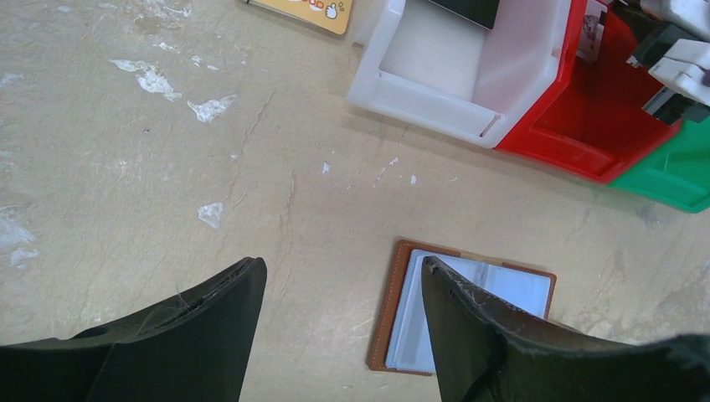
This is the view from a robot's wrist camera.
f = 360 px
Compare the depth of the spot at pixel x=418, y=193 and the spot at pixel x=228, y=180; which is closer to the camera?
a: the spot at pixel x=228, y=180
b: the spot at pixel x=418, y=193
a
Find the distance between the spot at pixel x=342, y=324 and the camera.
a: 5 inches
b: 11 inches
b
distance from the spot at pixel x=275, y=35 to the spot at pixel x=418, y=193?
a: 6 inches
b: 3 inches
a
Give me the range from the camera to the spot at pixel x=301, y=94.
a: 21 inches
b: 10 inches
b
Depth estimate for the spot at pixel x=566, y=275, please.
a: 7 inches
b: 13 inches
b
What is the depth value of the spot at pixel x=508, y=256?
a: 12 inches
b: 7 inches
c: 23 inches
a
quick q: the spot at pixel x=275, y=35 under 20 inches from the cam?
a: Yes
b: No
a
